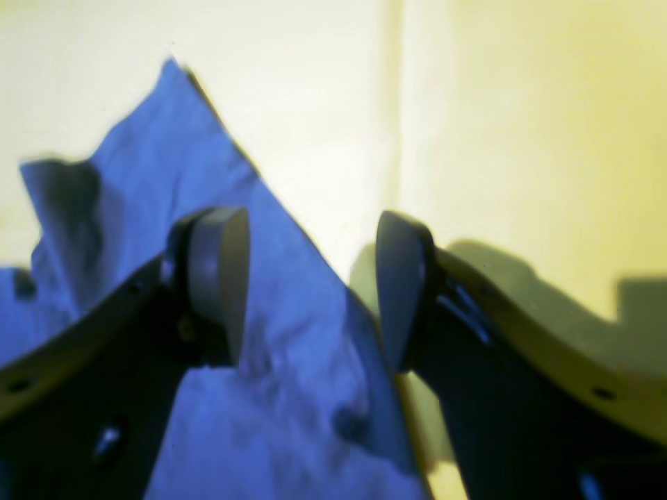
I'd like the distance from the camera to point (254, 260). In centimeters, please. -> 18.0
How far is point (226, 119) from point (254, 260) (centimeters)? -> 7.8
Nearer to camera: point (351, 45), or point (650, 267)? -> point (650, 267)
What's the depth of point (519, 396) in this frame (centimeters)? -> 6.3
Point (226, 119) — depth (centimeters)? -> 19.7
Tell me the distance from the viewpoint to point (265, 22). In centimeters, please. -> 19.7
